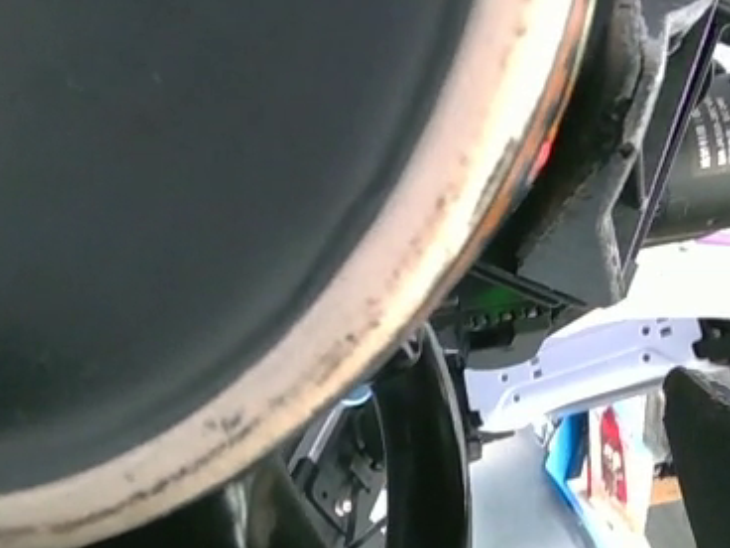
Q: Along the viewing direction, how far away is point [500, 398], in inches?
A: 22.7 in.
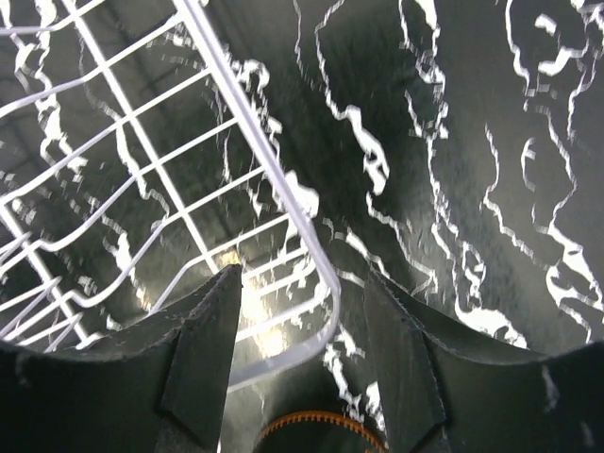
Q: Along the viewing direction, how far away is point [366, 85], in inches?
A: 8.3 in.
